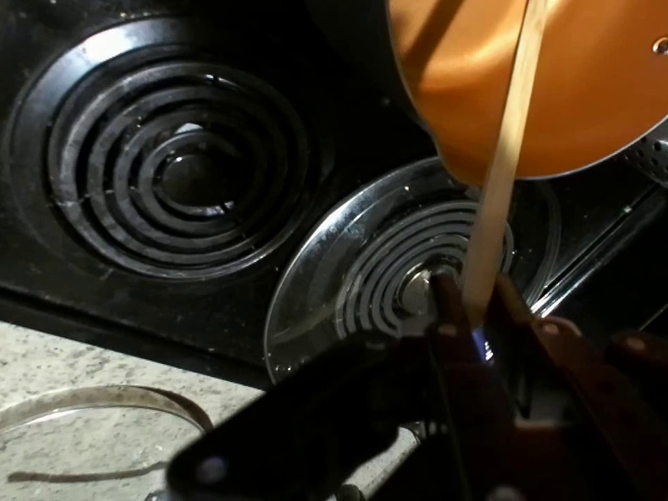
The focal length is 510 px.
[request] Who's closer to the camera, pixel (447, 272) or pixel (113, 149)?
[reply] pixel (113, 149)
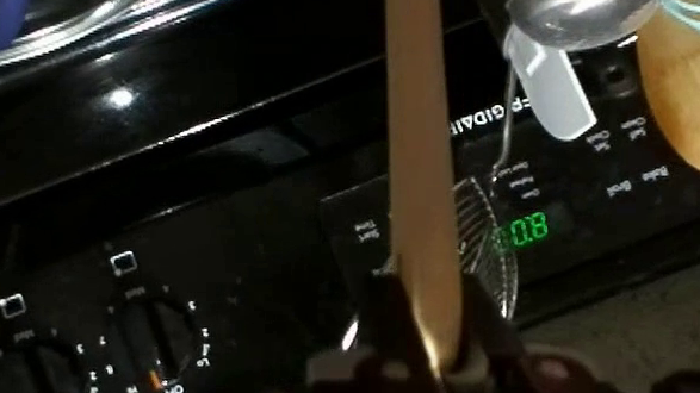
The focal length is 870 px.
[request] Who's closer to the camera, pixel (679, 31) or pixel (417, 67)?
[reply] pixel (417, 67)
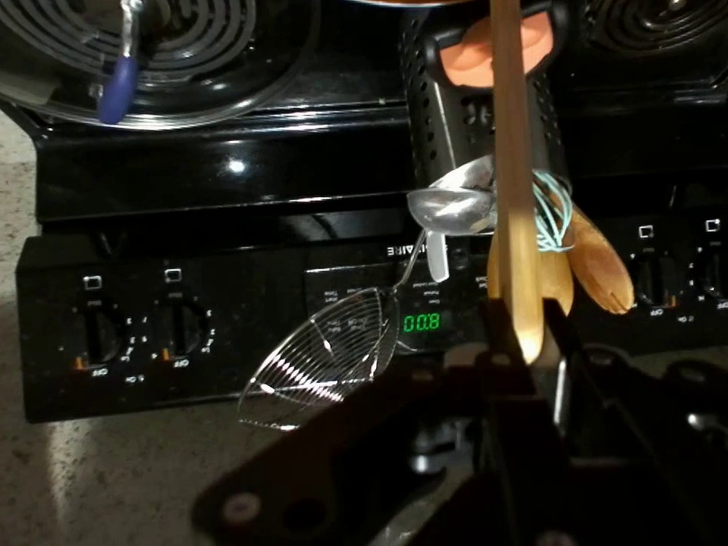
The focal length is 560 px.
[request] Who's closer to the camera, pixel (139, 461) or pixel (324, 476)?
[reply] pixel (324, 476)
